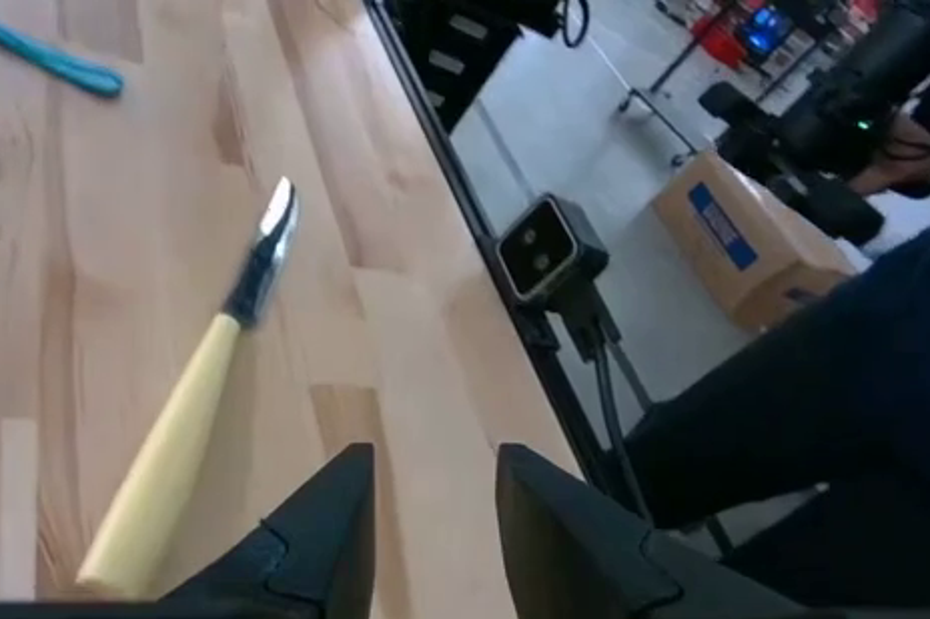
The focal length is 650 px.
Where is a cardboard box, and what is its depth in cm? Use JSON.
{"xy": [766, 261], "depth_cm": 236.3}
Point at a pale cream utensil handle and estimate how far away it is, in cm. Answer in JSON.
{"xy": [125, 559], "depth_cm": 17.0}
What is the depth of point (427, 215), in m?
0.373
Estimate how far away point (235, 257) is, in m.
0.275
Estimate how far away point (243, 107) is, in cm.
34.6
